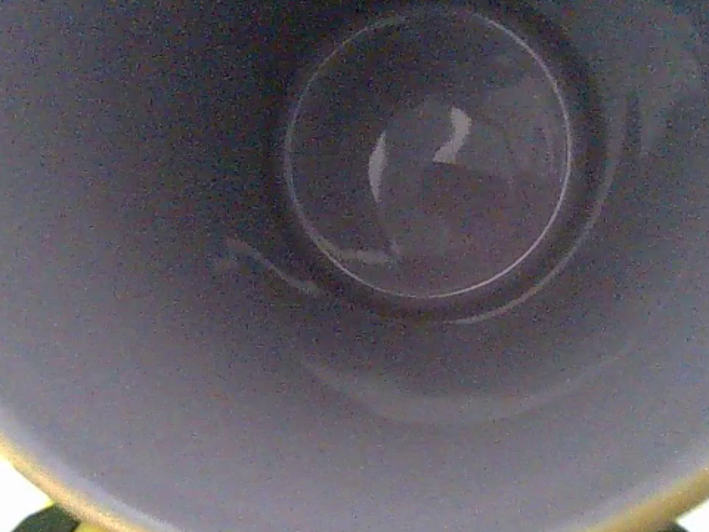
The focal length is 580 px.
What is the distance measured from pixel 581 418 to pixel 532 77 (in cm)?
11.0

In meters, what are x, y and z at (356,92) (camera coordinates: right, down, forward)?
(0.001, -0.045, 0.149)

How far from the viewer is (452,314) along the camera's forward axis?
141mm

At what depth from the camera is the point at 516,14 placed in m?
0.134

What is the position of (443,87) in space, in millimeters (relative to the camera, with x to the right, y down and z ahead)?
(22, -45, 145)

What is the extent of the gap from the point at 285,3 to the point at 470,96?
5.3 centimetres

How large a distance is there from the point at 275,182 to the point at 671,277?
0.099 meters

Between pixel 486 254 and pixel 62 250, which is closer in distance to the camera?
pixel 62 250

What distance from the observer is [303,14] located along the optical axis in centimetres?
12.5

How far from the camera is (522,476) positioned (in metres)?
0.047

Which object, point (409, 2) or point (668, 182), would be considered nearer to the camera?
point (668, 182)

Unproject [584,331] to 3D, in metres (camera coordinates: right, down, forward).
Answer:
(0.029, 0.008, 0.074)

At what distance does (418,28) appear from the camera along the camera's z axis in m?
0.144

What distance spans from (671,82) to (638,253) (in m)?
0.027

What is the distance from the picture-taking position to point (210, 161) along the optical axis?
10.6 cm

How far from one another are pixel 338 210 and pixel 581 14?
0.072m

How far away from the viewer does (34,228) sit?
0.061 m

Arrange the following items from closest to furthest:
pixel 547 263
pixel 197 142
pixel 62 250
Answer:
pixel 62 250 < pixel 197 142 < pixel 547 263

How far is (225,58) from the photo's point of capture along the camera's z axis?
10.7 cm

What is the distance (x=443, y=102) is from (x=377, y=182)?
1.02 inches

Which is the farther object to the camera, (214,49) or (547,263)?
(547,263)

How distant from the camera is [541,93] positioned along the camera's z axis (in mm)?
141

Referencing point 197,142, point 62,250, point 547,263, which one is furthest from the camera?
point 547,263
